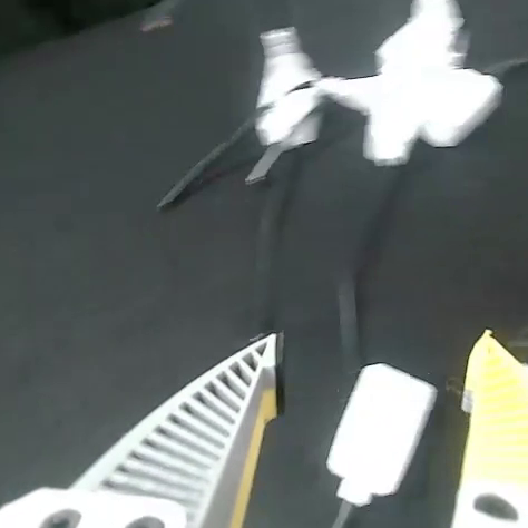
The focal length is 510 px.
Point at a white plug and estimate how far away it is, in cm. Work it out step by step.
Position in the image: (389, 407)
Edge pixels: (350, 503), (403, 372)
Span in pixels = sqrt((403 - 350)^2 + (503 - 372)^2) = 141 px
Actual span: about 6.1 cm
Distance from the camera = focal length * actual span / span in pixels = 510 * 6.1 / 141 = 22.1 cm
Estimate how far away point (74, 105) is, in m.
0.34
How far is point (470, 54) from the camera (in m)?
0.33
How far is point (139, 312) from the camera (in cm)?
26.6
